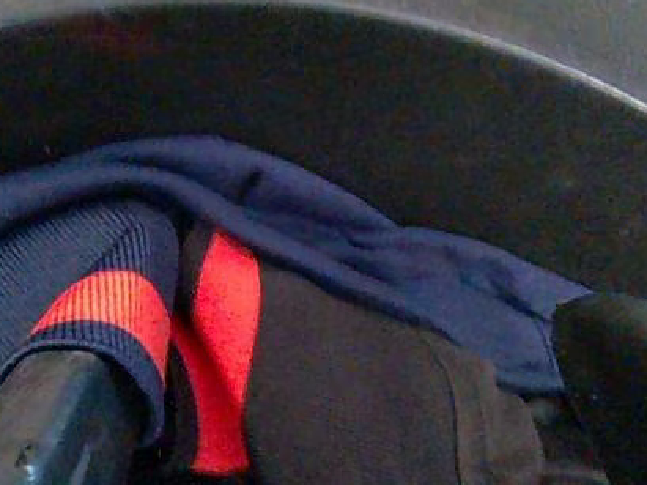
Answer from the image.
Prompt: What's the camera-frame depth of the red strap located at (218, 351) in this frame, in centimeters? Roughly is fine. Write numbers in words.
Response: eleven centimetres

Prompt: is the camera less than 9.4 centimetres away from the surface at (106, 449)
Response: yes

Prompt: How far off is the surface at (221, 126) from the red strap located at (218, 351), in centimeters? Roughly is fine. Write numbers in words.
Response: five centimetres

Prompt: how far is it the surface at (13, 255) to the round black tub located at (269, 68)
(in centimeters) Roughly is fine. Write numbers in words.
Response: six centimetres

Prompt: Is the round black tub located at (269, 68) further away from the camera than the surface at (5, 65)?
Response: yes

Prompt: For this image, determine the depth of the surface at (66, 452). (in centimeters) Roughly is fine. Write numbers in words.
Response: six centimetres

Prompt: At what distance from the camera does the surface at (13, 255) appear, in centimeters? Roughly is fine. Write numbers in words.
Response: ten centimetres

